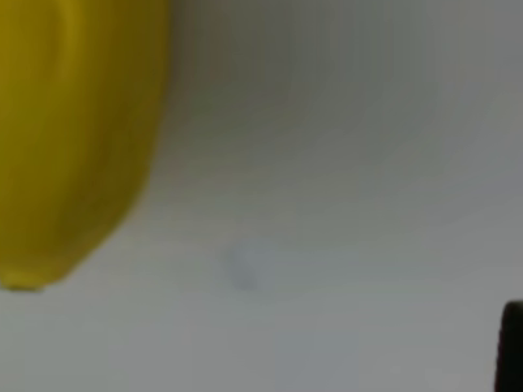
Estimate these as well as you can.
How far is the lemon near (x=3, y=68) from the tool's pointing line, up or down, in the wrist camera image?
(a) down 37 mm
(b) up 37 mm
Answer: (b) up 37 mm
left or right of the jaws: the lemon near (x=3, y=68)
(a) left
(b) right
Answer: (a) left
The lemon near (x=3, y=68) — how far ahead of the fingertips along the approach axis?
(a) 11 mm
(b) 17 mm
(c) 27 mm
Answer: (c) 27 mm
